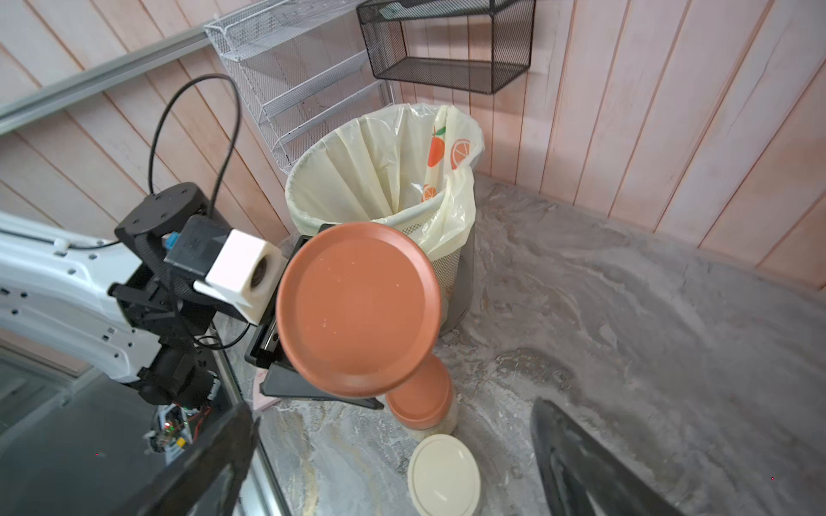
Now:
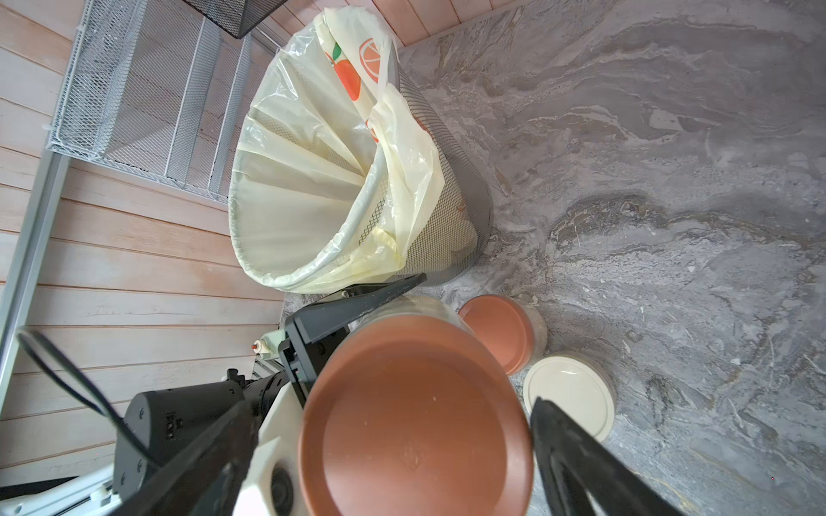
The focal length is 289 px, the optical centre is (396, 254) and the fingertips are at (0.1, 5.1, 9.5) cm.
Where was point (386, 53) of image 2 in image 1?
[473, 155]
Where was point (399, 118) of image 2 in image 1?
[465, 187]
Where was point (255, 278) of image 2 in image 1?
[292, 208]
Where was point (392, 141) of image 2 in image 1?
[453, 194]
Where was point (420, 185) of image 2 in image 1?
[451, 231]
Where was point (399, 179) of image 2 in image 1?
[441, 218]
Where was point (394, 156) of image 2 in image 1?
[449, 202]
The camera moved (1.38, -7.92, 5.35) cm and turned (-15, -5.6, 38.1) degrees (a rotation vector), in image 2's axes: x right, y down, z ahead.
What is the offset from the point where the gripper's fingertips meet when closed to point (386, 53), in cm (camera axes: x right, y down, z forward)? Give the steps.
Same point in image 1: (473, 155)
Lens distortion: small, but non-square pixels can throw off triangulation
Depth ~ 22.0 cm
Right of the camera ~ -0.7 cm
Down from the camera ~ -14.3 cm
Offset = (right, down, depth) - fingertips = (-0.7, -14.3, 22.0) - (0.1, 5.1, 9.5) = (-0.8, -19.4, 12.5) cm
Is that point where the fingertips would close? no
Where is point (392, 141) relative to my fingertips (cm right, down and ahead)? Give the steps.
Same point in image 1: (453, 194)
Lens distortion: small
Without the rotation = (453, 194) rotated by (15, 5.6, -38.1) degrees = (406, 76)
Shift in y = 76 - 141 = -65 px
Pixels from centre = 76 - 254 = -178 px
Depth = (focal length * move down - pixels from centre * move ahead) / shift = (289 * (-7.92) - (-178) * 5.35) / (-65) = (-2288.88 - (-952.3)) / (-65) = -1336.58 / (-65) = 20.6 cm
Right of the camera ~ -0.3 cm
Down from the camera ~ -7.5 cm
Offset = (right, down, depth) - fingertips = (-0.3, -7.5, 20.6) - (0.1, 5.1, 9.5) = (-0.4, -12.6, 11.1) cm
Is that point where the fingertips would close? no
